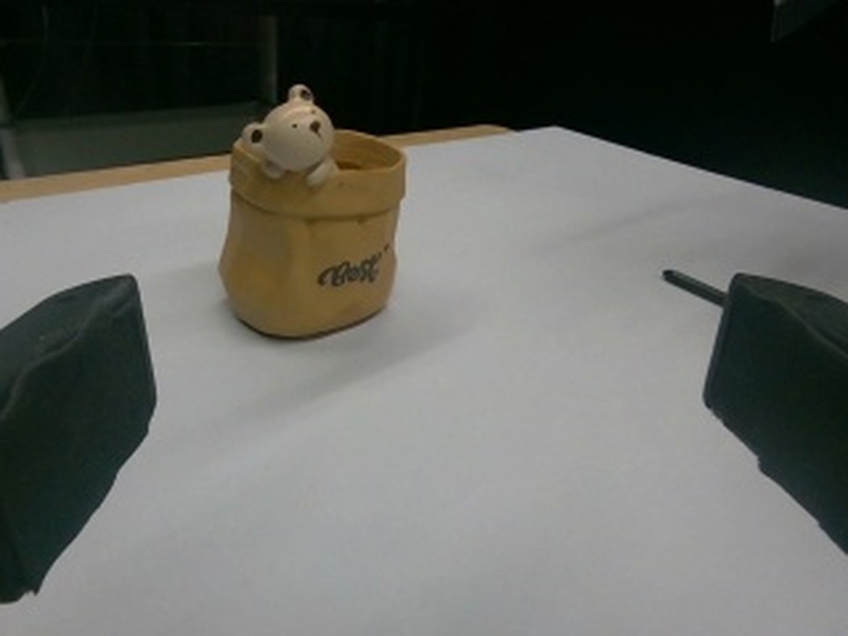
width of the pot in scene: 7.3 centimetres
